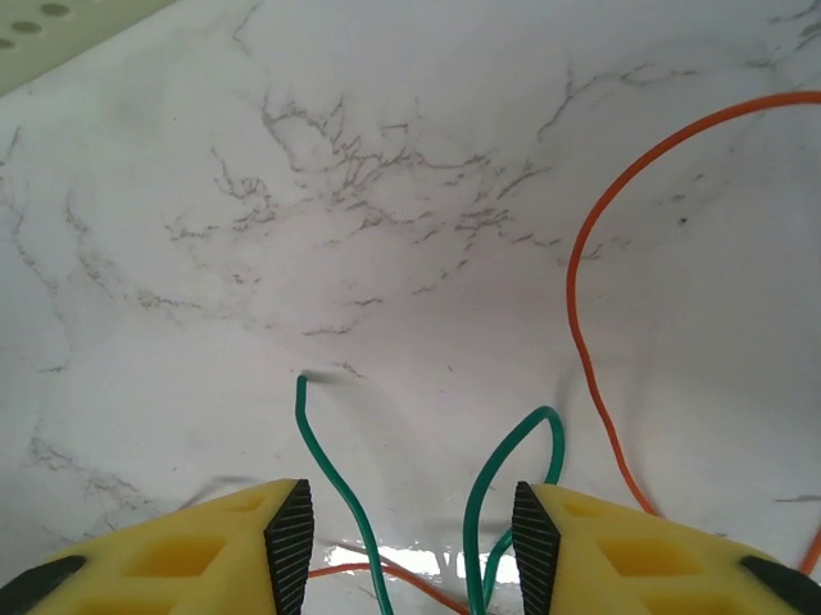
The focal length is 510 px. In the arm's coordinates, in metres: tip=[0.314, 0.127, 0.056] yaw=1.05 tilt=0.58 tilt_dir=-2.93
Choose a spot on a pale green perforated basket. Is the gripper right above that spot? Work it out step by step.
Pale green perforated basket: at (44, 32)
Where the gripper would land: (484, 436)
Offset right in the picture: about -0.147 m
Offset up in the picture: about 0.127 m
Picture right, in the arm's axes = (cos(yaw), sin(yaw)) = (cos(1.05), sin(1.05)) = (0.498, 0.867)
Picture up, in the arm's axes = (-sin(yaw), cos(yaw)) = (-0.867, 0.498)
Move = offset right * picture right + offset up * picture up = -0.147 * (0.498, 0.867) + 0.127 * (-0.867, 0.498) = (-0.183, -0.064) m
Target = tip + move = (0.314, 0.127) + (-0.183, -0.064) = (0.131, 0.063) m
Distance to move = sqrt((-0.183)^2 + (-0.064)^2) = 0.194 m
Lined up (within 0.02 m)? 0.194 >= 0.02, so no
